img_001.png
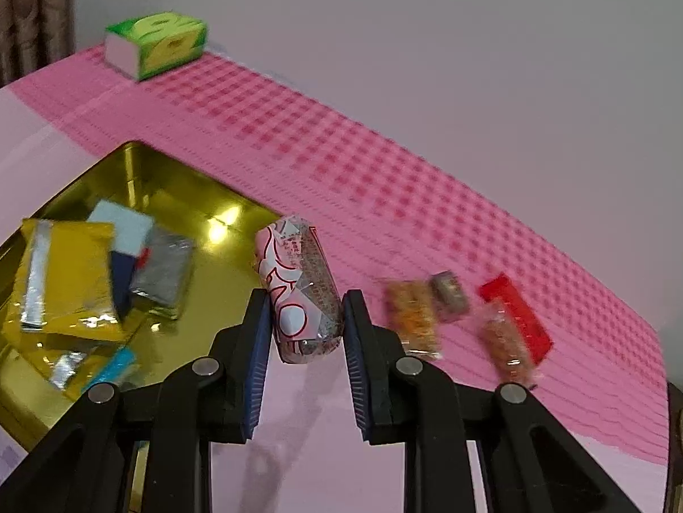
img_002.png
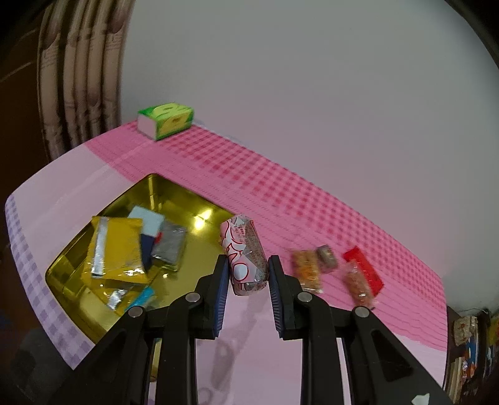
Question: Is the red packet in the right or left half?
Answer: right

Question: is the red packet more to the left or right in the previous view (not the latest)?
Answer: right

